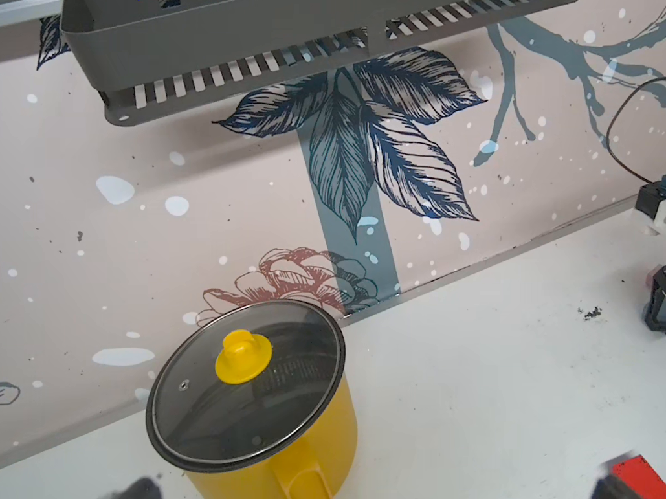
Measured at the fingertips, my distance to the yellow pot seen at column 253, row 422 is 0.266 metres.
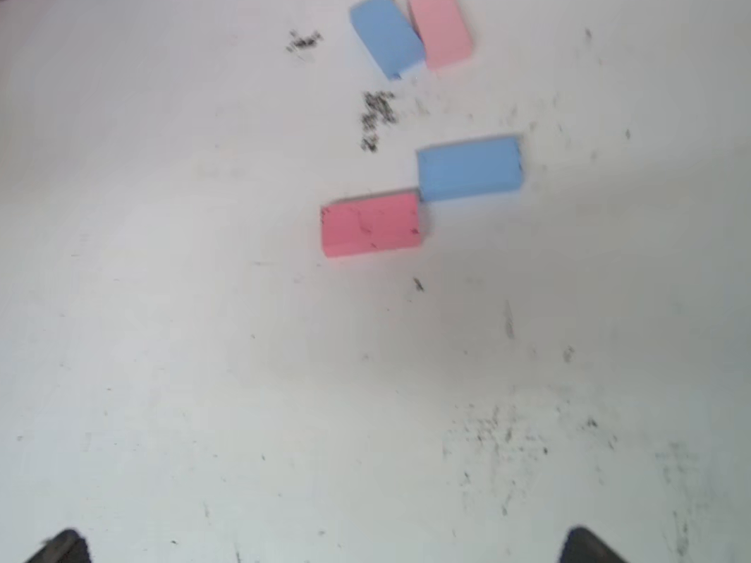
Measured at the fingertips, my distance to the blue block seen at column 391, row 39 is 0.327 metres.
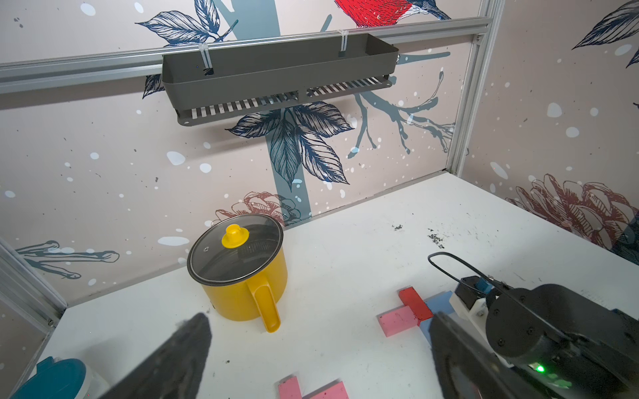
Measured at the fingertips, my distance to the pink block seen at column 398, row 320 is 0.358 metres.
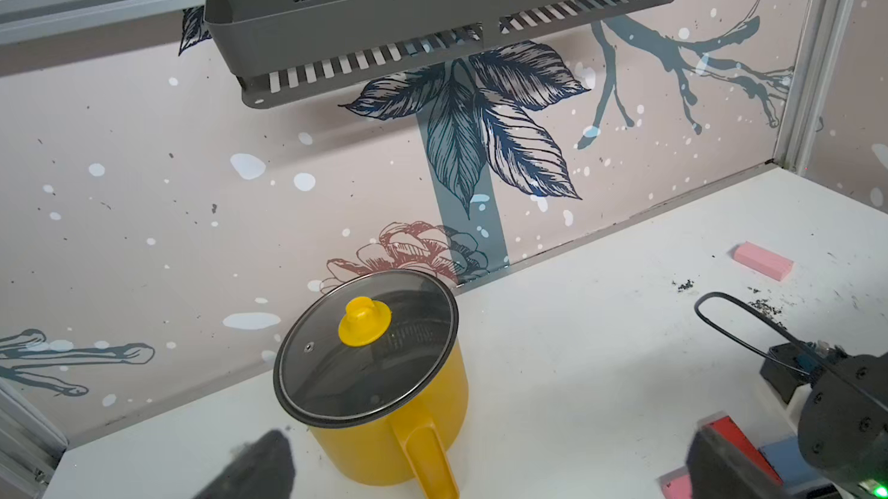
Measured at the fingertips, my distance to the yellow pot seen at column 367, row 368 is 0.281 metres.
